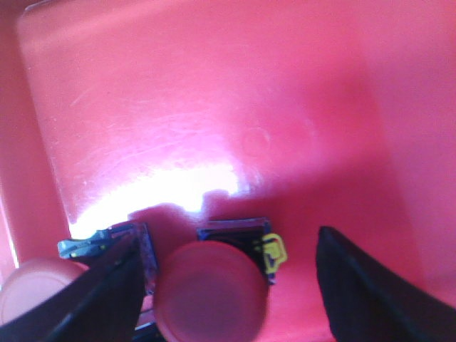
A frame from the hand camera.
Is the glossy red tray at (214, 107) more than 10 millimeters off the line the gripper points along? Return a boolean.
true

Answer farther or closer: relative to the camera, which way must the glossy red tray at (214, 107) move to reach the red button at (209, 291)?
closer

